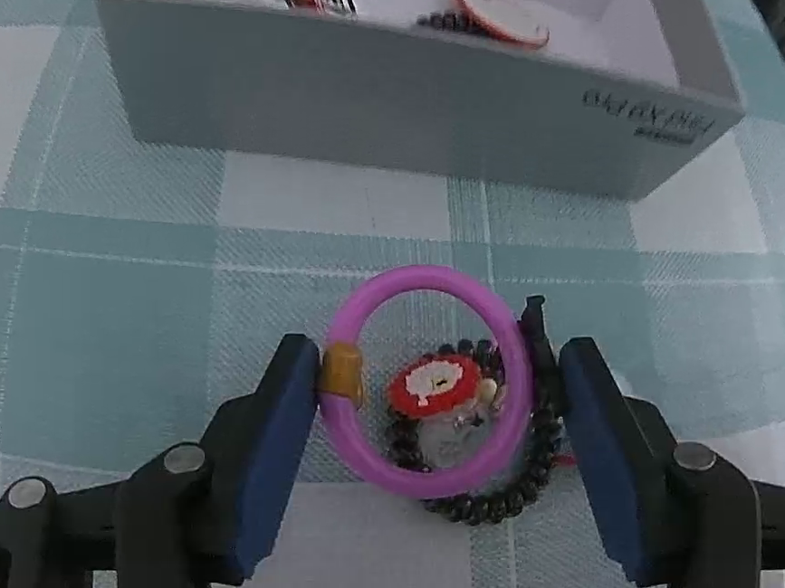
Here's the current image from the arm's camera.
(1) Considering only width, is the red-topped charm narrow enough to pass between fingers opened to 0.0097 metres?
[1] Yes
[2] No
Solution: [2]
(2) To bring the grey box near (629, 90) to the red-topped charm, should the robot move it toward the left or the right side of the image?
[1] right
[2] left
Solution: [2]
(3) Is the red-topped charm down or up from the grey box near (629, 90) as it appears in the image?
[1] up
[2] down
Solution: [2]
